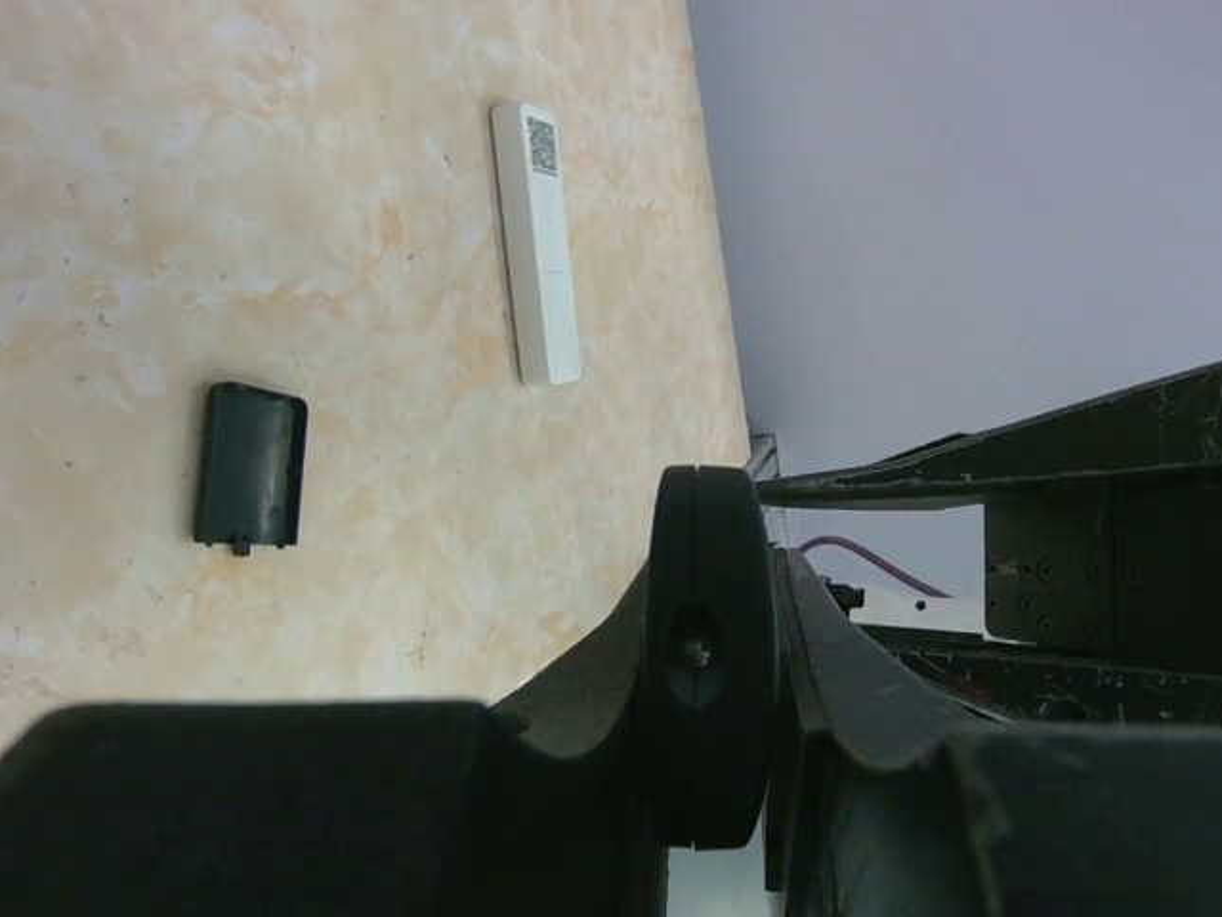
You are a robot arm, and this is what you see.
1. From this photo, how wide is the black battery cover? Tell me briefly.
Roughly 0.037 metres.
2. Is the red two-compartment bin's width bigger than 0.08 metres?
The camera can't see the red two-compartment bin from here.
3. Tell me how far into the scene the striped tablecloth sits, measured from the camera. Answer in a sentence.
I'd need a view that shows the striped tablecloth, and this one doesn't.
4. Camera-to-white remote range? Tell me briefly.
Roughly 0.444 metres.
